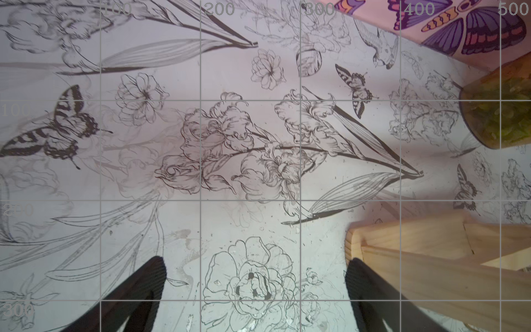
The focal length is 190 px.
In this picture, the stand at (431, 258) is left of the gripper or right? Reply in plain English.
To center on the stand at (431, 258), the arm must translate right.
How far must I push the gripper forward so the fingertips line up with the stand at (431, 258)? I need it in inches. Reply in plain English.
Looking down the gripper's axis, the fingertips are behind the stand at (431, 258) by 2.3 inches.
